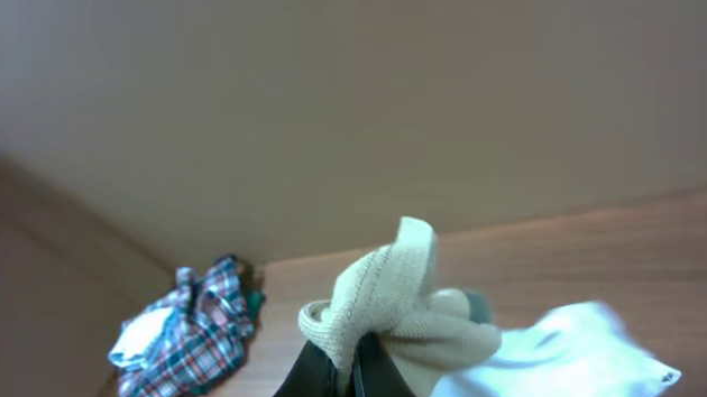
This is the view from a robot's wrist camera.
How much distance separates the camera from the point at <321, 192>? [inches] Roughly is fine. Tell me briefly.
The camera is separated from the point at <321, 192> by 22 inches.
Check if the point at <27, 108> is closer to camera than the point at <588, 160>. Yes or no?
no
the depth at the point at <119, 223>? [inches] Roughly is fine. Tell me briefly.
Along the camera's viewing axis, the point at <119, 223> is 34 inches out.
Estimate the real-world distance between the point at <531, 268> and the point at <636, 237>. [inches] Roughly is fine. Tell me briefly.
The point at <531, 268> and the point at <636, 237> are 4 inches apart.
The point at <531, 268> — depth? [inches] Roughly is fine. Tell me briefly.
From the lens, the point at <531, 268> is about 17 inches away.
How far is the point at <636, 237> from where the picture was taken? [inches] Roughly is fine. Tell me briefly.
The camera is separated from the point at <636, 237> by 16 inches.
Work out how far the point at <658, 192> is from the camera's viewpoint. [inches] Roughly is fine. Tell me briefly.
The point at <658, 192> sits 16 inches from the camera.
